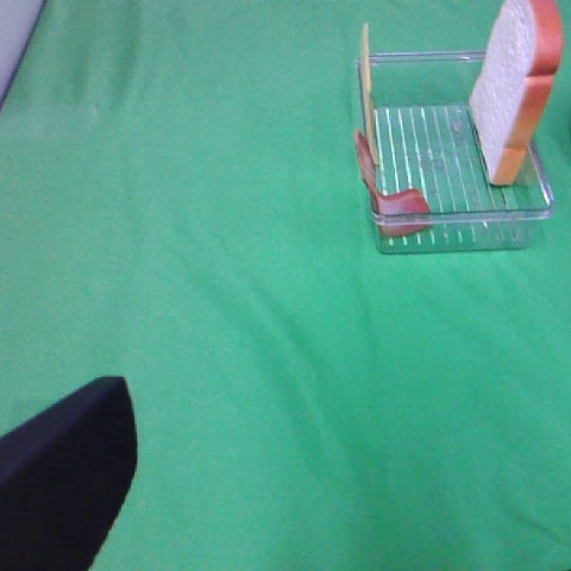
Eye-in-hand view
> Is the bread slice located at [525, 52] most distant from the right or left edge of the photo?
left
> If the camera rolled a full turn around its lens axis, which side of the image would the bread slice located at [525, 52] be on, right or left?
right
